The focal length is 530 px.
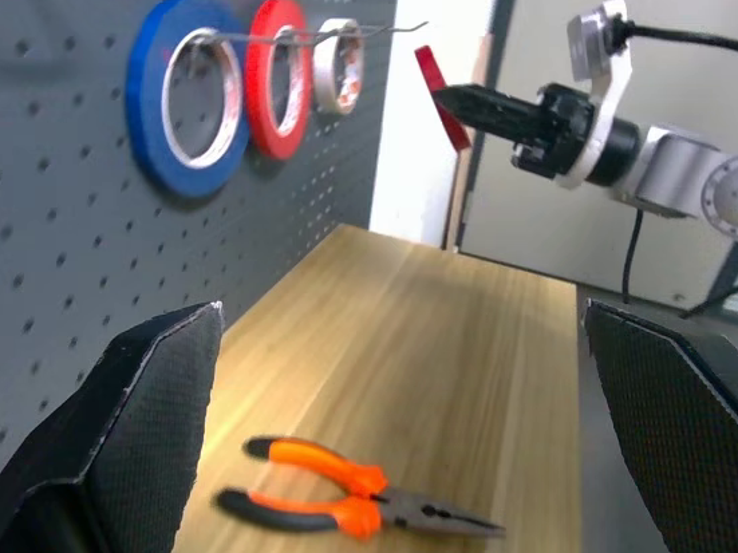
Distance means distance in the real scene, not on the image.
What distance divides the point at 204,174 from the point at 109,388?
274 millimetres

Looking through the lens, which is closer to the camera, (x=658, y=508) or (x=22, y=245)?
(x=658, y=508)

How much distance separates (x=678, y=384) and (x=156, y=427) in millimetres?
73

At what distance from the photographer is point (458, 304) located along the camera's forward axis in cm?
54.4

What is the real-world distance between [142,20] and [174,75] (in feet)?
0.114

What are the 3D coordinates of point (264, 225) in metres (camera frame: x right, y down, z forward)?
(-0.090, -0.043, 0.450)

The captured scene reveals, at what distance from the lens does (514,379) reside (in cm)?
45.2

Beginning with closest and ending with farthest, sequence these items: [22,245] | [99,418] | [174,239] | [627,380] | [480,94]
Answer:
[99,418], [627,380], [22,245], [174,239], [480,94]

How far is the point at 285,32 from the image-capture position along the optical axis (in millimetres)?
369

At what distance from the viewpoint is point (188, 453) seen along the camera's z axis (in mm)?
84

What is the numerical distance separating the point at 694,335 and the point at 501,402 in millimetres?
364

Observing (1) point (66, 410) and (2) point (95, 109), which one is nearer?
(1) point (66, 410)

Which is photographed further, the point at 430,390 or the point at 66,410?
the point at 430,390

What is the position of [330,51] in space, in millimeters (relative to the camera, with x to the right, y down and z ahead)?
(-33, -187, 437)

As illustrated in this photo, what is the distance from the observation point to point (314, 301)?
50.2cm

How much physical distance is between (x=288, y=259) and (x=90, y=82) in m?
0.304

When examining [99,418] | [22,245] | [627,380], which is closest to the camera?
[99,418]

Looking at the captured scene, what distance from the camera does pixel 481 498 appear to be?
0.341m

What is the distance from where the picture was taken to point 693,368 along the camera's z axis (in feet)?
0.237

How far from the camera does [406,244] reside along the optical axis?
0.651 metres

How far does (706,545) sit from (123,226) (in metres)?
0.284

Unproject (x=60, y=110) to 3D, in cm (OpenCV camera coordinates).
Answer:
(-13.4, -7.2, 22.3)

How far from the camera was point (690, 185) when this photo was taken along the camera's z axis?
14.66 inches
